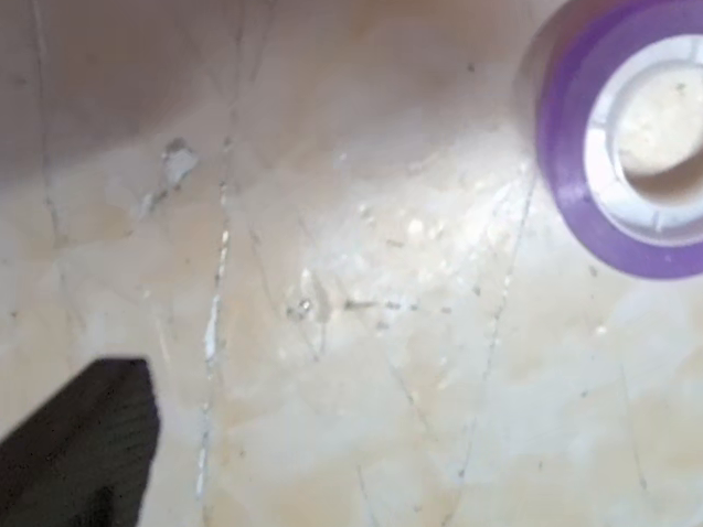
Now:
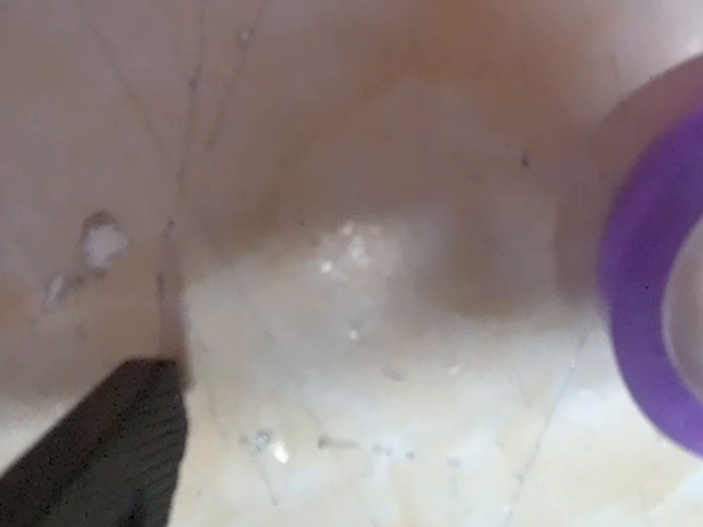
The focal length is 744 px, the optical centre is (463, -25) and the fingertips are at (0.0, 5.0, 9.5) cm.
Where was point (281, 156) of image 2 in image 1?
[302, 83]
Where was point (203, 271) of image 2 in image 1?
[252, 177]
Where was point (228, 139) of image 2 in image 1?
[264, 75]
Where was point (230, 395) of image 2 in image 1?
[276, 275]
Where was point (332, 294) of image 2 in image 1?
[345, 185]
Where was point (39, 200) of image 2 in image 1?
[132, 136]
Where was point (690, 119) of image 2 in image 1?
[583, 29]
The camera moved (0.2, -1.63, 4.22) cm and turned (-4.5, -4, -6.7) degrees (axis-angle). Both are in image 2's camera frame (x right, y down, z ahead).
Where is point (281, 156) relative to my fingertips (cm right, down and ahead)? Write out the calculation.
Same point in image 1: (302, 83)
Lens distortion: small
Without the rotation = (302, 83) rotated by (4.5, 4, 6.7) degrees = (349, 7)
Parallax in y = 7 - 156 = -149 px
Pixels from centre = 7 - (-25) = 32 px
Depth = (focal length * move down - pixels from centre * move ahead) / parallax = (744 * (-1.63) - 32 * 4.22) / (-149) = (-1212.72 - 135.04) / (-149) = -1347.76 / (-149) = 9.0 cm
Right of the camera: about -2.2 cm
Down from the camera: about 2.0 cm
From the fingertips = (right, down, depth) - fingertips = (-2.2, 2.0, 9.0) - (0.0, 5.0, 9.5) = (-2.2, -3.0, -0.5) cm
Would the fingertips close on that exact spot? no
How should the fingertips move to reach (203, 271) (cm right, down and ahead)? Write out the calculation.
Same point in image 1: (252, 177)
Lens distortion: small
Without the rotation = (252, 177) rotated by (4.5, 4, 6.7) degrees = (292, 91)
Parallax in y = 91 - 271 = -180 px
Pixels from centre = 91 - (-25) = 116 px
Depth = (focal length * move down - pixels from centre * move ahead) / parallax = (744 * (-1.63) - 116 * 4.22) / (-180) = (-1212.72 - 489.52) / (-180) = -1702.24 / (-180) = 9.5 cm
Right of the camera: about -3.3 cm
Down from the camera: about 3.5 cm
From the fingertips = (right, down, depth) - fingertips = (-3.3, 3.5, 9.5) - (0.0, 5.0, 9.5) = (-3.3, -1.5, 0.0) cm
Would the fingertips close on that exact spot? maybe
